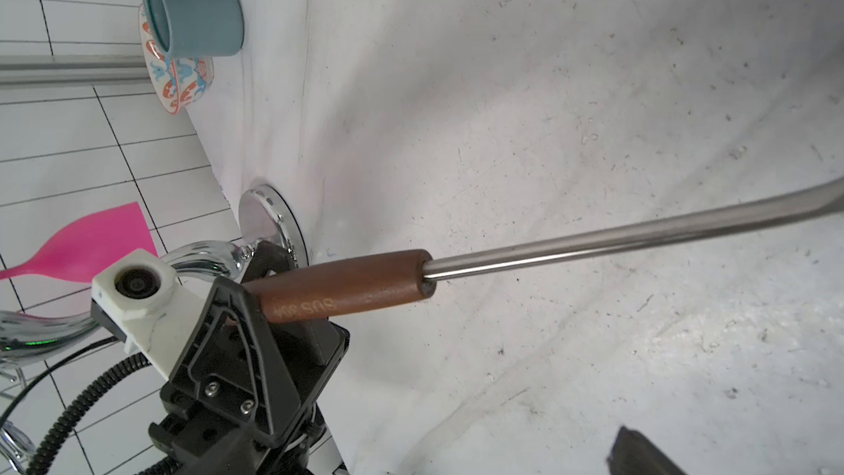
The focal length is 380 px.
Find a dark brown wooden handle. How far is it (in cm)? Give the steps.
Location: (368, 282)
Edges: (335, 261), (344, 313)
Apparent size = sqrt((344 - 335)**2 + (313 - 261)**2) = 53 px
True size ~ 2.0 cm
Depth = focal length * true size / apparent size = 380 * 2.0 / 53 = 14.3 cm
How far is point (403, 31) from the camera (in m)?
0.266
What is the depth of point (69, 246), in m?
0.429
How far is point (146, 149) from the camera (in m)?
0.632
